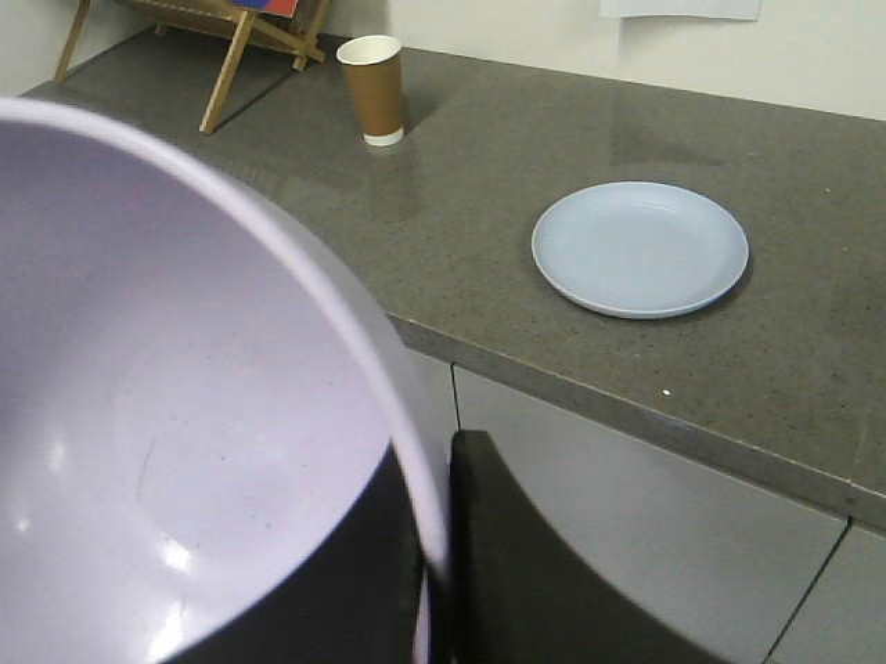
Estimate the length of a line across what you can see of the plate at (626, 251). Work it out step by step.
True size ≈ 21.8 cm
Opposite edges: (533, 251), (748, 251)
Size in pixels = 748 − 533 = 215 px
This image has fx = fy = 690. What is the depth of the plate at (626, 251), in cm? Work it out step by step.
Distance from the camera = focal length × true size / size in pixels = 690 × 21.8 / 215 = 70.0 cm
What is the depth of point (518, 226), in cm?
83.2
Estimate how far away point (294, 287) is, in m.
0.134
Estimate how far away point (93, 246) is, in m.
0.141
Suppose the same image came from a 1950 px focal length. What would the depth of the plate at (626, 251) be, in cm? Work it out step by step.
Distance from the camera = focal length × true size / size in pixels = 1950 × 21.8 / 215 = 197.7 cm
